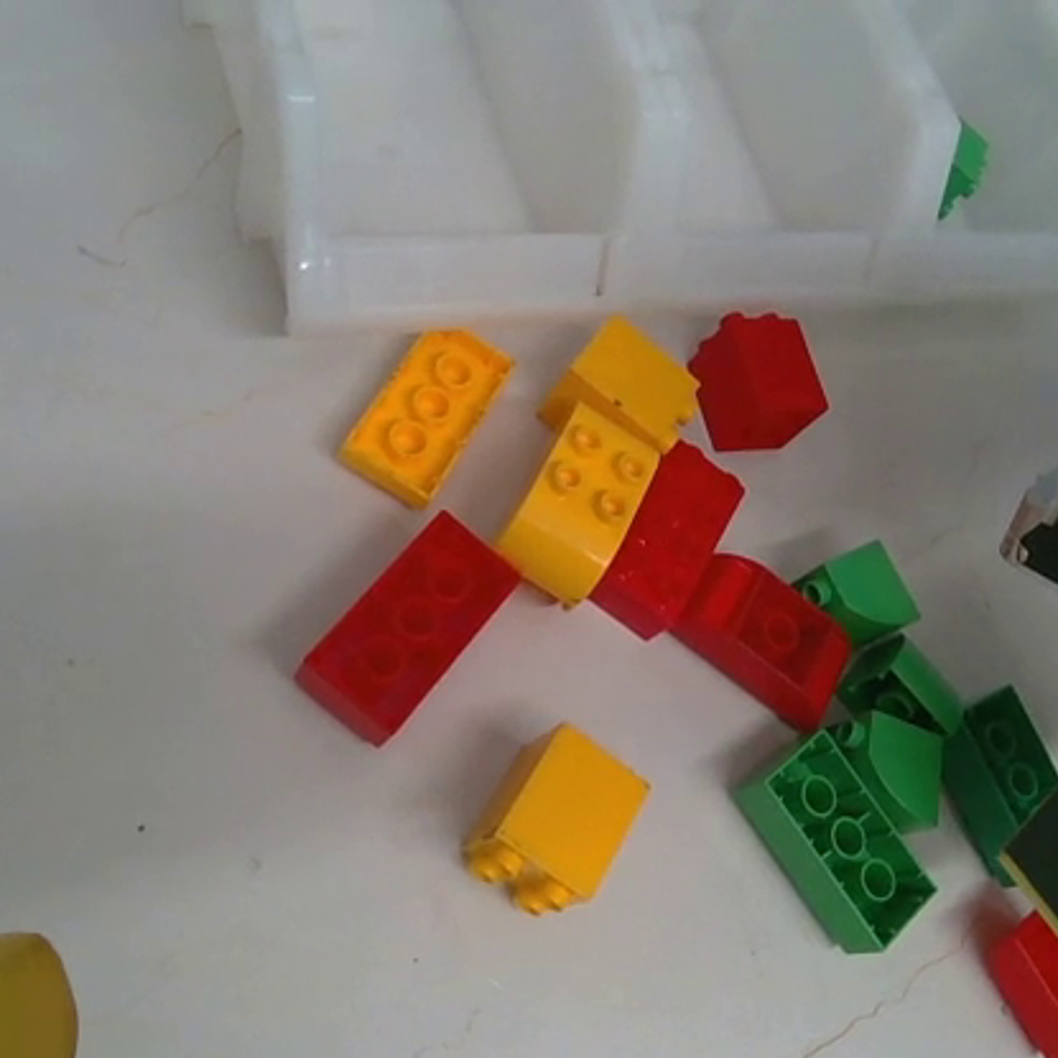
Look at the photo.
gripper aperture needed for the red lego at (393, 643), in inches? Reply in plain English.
To fit around the red lego at (393, 643), the fingers should spread 1.2 in.
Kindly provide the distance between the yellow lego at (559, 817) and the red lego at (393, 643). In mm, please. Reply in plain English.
Measured point to point, the yellow lego at (559, 817) and the red lego at (393, 643) are 65 mm apart.
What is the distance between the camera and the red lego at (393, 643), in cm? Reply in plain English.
The depth of the red lego at (393, 643) is 27.7 cm.
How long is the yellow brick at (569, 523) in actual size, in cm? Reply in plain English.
The overall length of the yellow brick at (569, 523) works out to 5.7 cm.
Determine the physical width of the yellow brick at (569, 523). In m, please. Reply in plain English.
To fit around the yellow brick at (569, 523), the fingers should spread 0.030 m.
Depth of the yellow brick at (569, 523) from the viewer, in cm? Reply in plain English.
From where the picture was taken, the yellow brick at (569, 523) is about 29.3 cm away.
